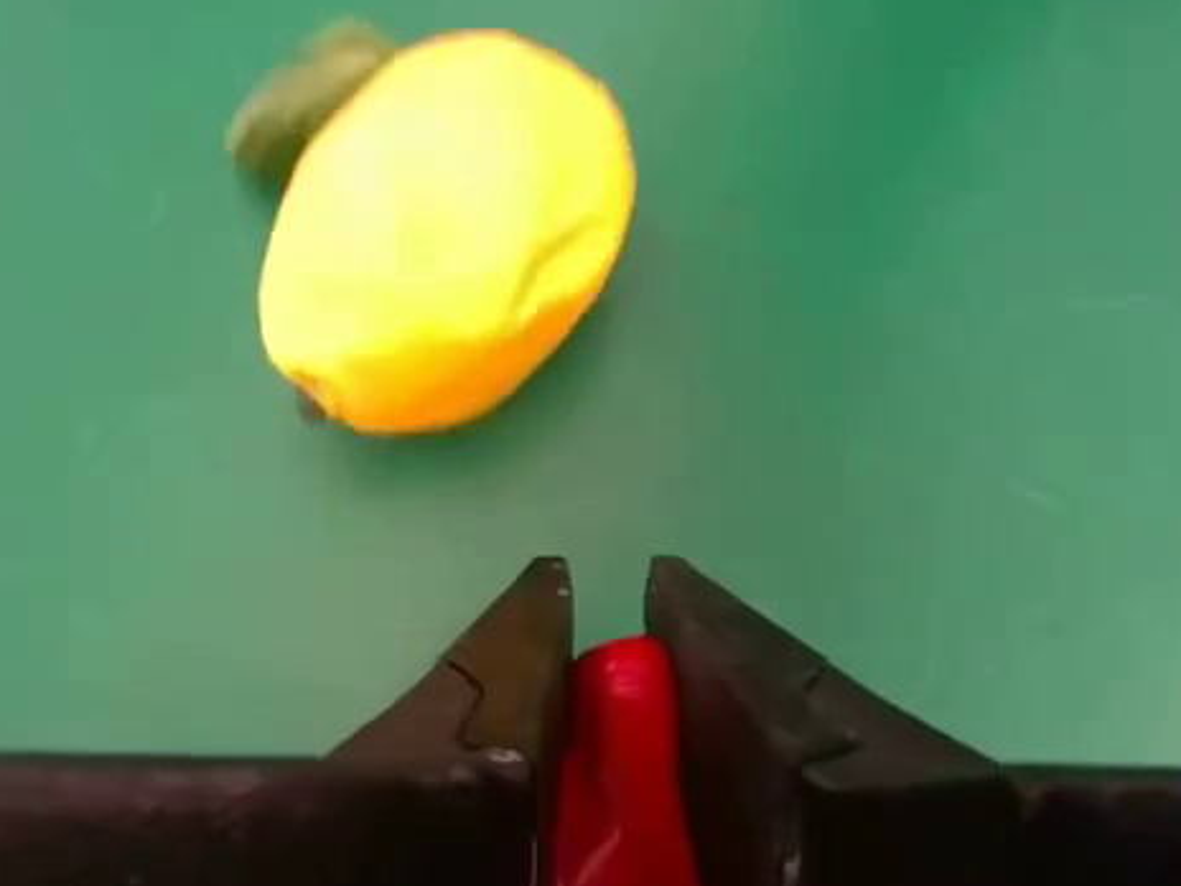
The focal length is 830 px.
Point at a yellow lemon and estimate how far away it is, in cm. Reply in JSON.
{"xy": [446, 230], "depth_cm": 10.6}
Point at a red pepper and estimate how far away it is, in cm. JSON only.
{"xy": [614, 749], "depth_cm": 8.8}
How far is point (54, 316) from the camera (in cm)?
14.9
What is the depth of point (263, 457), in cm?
14.2
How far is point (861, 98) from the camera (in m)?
0.172
